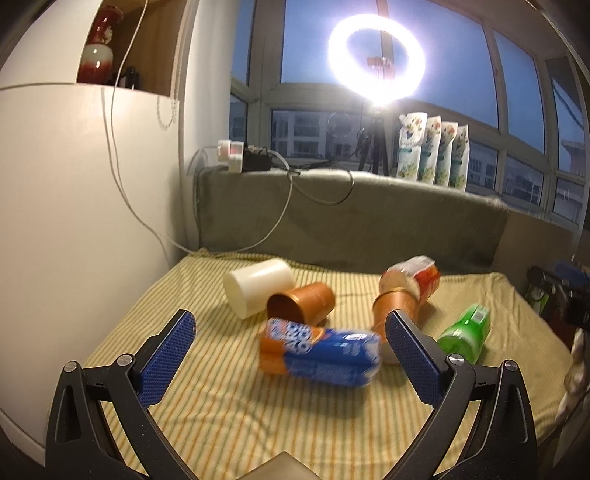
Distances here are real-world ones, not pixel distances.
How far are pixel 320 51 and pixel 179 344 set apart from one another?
1436mm

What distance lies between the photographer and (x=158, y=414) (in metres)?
0.157

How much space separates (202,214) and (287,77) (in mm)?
1001

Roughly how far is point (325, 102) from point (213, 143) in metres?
0.756

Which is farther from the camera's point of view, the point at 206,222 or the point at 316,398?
the point at 206,222

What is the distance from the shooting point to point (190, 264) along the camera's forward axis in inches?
17.99

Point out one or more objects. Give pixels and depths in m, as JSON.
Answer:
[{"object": "red pack", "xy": [417, 275], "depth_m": 0.302}, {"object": "striped bed", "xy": [221, 414], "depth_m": 0.175}]

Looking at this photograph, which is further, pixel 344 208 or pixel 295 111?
pixel 295 111

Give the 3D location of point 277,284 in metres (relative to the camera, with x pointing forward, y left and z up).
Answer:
(0.327, 0.019, -0.057)

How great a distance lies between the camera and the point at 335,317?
33.4 centimetres

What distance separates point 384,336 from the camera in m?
0.235

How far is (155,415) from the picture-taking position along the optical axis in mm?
154

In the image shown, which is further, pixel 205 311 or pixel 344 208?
pixel 344 208

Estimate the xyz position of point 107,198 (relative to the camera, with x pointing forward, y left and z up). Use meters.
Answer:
(0.287, 0.311, 0.079)

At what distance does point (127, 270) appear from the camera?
35.5cm

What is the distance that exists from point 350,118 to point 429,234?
0.915 metres

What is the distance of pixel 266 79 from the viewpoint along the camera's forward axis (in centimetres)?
98.8

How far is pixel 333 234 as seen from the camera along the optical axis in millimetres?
490
